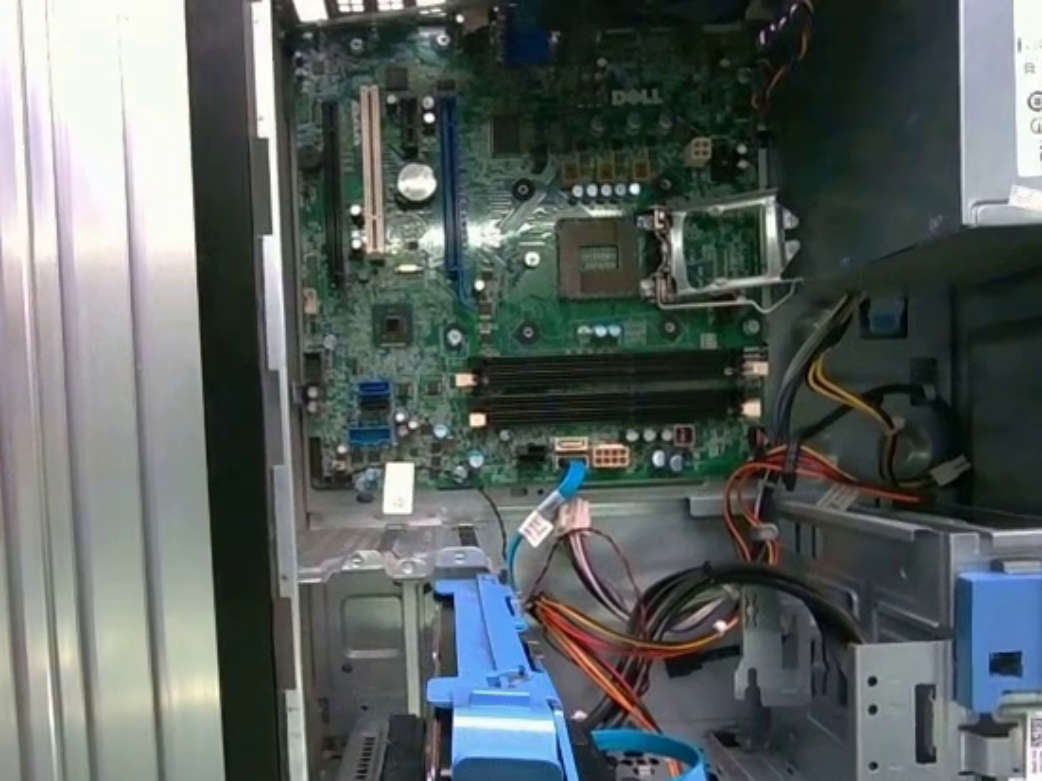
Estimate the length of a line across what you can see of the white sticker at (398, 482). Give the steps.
True size ≈ 2.5 cm
Edge pixels: (397, 515), (400, 463)
Size in pixels = sqrt((400 - 397)^2 + (515 - 463)^2) = 52 px
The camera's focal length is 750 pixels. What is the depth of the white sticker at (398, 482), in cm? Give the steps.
Depth = focal length * true size / size in pixels = 750 * 2.5 / 52 = 36.1 cm
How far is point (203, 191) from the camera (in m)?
0.24
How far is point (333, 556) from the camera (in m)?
0.30
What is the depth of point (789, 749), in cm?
38.5
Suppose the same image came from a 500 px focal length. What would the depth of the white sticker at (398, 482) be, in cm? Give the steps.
Depth = focal length * true size / size in pixels = 500 * 2.5 / 52 = 24.0 cm
